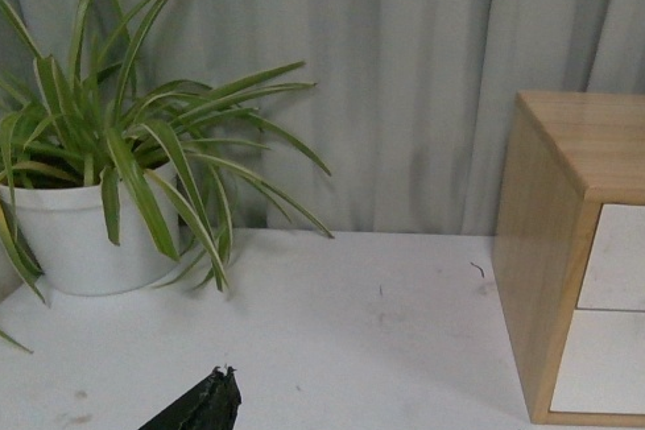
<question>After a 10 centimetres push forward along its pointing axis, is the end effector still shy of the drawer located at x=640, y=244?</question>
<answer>yes</answer>
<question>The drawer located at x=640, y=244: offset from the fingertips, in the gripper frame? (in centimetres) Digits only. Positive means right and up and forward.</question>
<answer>[15.1, -8.8, 22.1]</answer>
